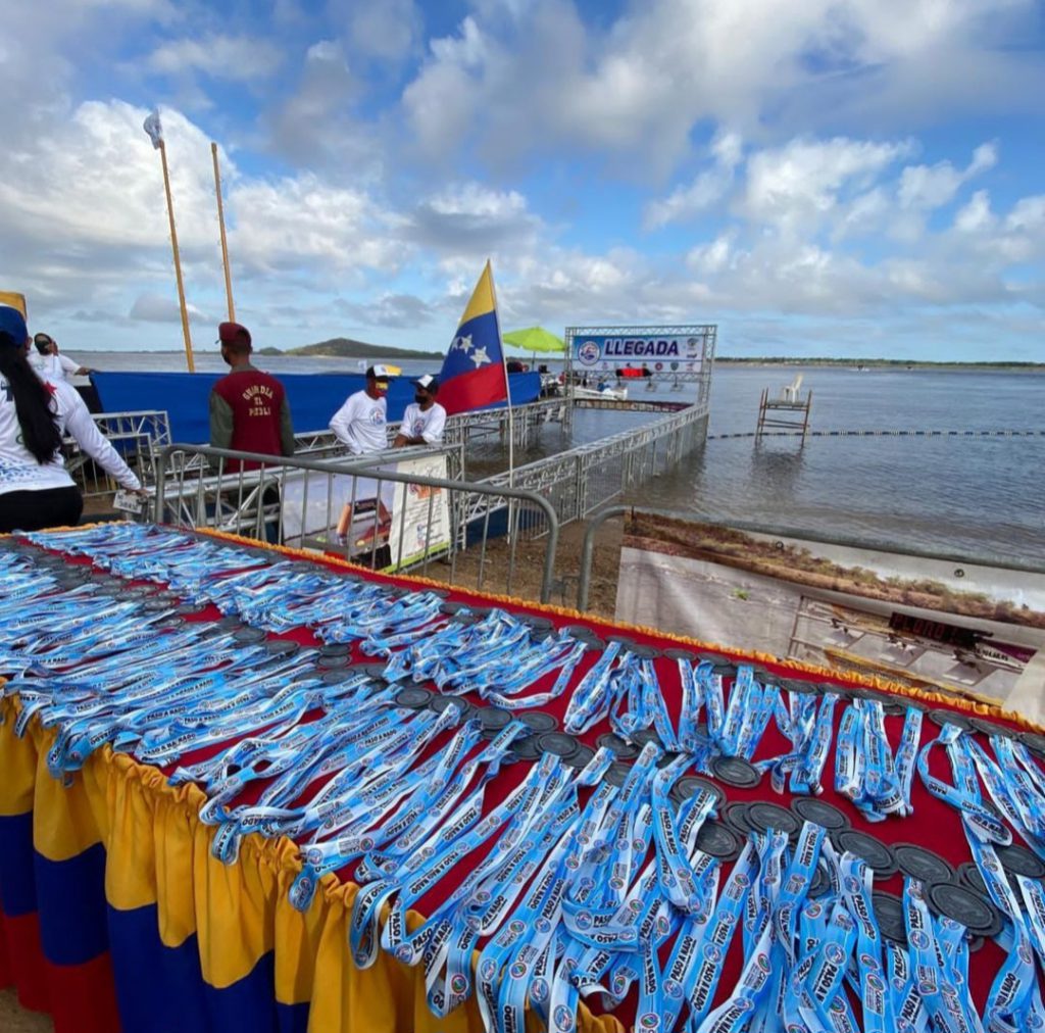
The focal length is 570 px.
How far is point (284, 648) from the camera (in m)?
1.724
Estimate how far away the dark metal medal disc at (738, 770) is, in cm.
126.2
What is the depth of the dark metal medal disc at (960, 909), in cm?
96.1
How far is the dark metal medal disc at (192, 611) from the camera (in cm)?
197.9
